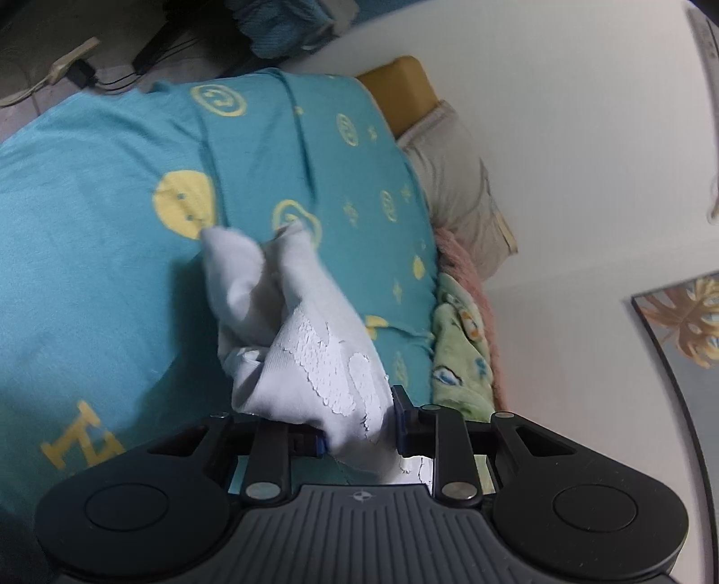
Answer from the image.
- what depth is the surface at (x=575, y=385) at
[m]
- 0.955 m
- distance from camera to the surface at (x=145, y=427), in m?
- 0.173 m
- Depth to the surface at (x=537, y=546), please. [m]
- 0.041 m
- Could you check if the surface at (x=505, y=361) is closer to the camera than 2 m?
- yes
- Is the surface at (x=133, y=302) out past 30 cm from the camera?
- no
